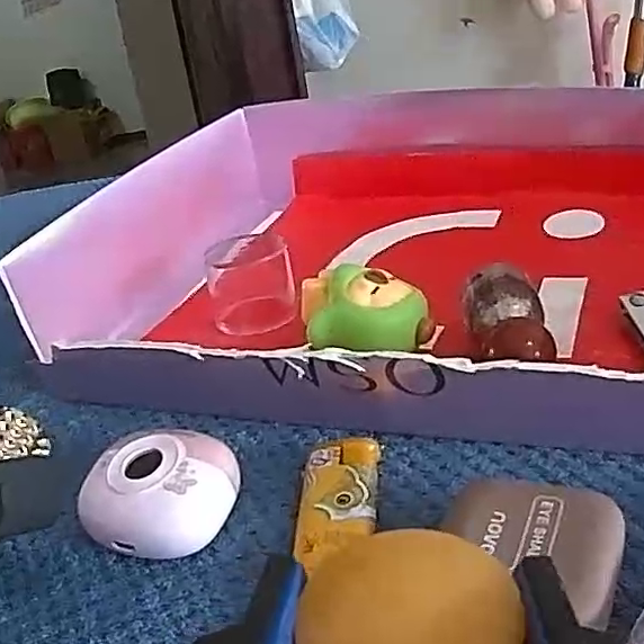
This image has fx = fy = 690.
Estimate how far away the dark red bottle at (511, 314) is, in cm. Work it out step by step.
Physical size ≈ 2.8 cm
Edge pixels: (467, 323), (542, 309)
Size in the image = √((542 - 467)² + (323 - 309)²) = 76 px
Distance from the camera = focal length · physical size / size in the image = 690 · 2.8 / 76 = 25.4 cm
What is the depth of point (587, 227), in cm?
33.5
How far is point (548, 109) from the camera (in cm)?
34.7
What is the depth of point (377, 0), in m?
1.173
